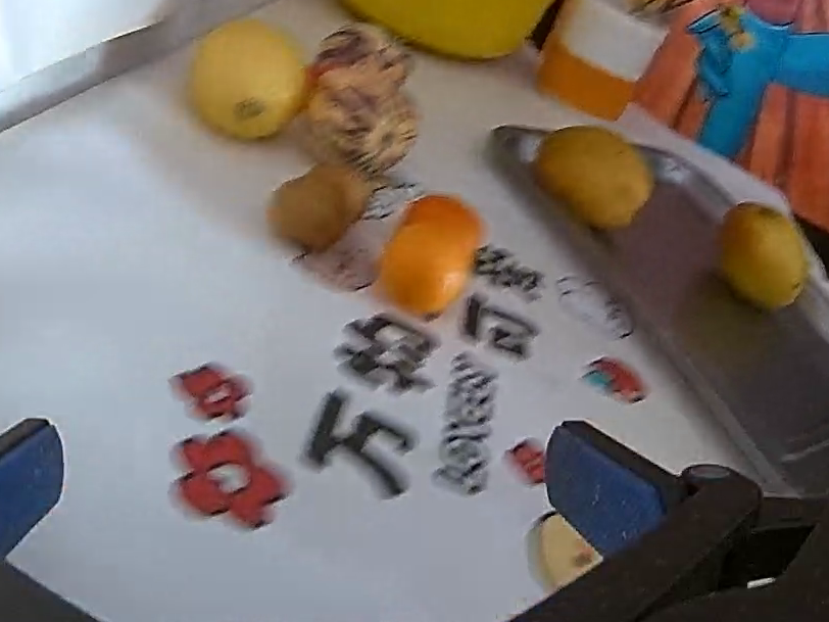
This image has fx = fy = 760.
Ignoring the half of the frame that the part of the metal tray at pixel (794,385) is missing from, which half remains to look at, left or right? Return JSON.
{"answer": "right"}
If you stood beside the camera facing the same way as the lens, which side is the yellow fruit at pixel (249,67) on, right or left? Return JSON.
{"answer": "left"}
